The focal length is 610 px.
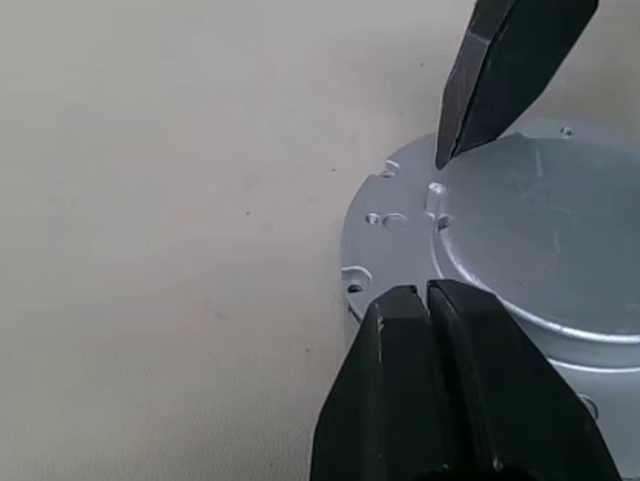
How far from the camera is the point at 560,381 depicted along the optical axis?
68mm

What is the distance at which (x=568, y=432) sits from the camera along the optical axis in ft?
0.20

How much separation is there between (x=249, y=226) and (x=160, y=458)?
6.4 cm

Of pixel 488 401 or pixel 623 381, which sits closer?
pixel 488 401

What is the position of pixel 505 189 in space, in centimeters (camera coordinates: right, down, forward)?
(4.1, -1.1, 13.1)

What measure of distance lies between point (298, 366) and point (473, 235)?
0.05 m

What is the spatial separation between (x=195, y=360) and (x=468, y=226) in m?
0.07

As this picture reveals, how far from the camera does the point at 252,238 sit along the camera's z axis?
163 mm

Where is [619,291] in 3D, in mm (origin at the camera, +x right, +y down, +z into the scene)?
(58, 10, 113)

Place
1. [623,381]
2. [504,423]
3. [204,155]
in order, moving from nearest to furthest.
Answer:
[504,423] → [623,381] → [204,155]

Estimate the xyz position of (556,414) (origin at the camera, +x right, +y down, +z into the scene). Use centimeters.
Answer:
(2.5, 1.9, 6.3)

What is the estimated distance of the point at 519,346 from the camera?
0.238 ft

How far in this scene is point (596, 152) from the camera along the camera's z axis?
0.14 m

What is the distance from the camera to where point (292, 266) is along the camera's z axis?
158 mm

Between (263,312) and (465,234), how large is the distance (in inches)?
2.11

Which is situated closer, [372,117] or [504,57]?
[504,57]

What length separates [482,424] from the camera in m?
0.06

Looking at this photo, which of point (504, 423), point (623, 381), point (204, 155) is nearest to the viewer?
point (504, 423)

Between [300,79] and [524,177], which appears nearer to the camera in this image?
[524,177]

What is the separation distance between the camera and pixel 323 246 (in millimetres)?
162

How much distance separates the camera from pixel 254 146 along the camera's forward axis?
18.6 cm

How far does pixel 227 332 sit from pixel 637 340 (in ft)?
0.29

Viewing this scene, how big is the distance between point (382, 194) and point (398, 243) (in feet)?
0.04
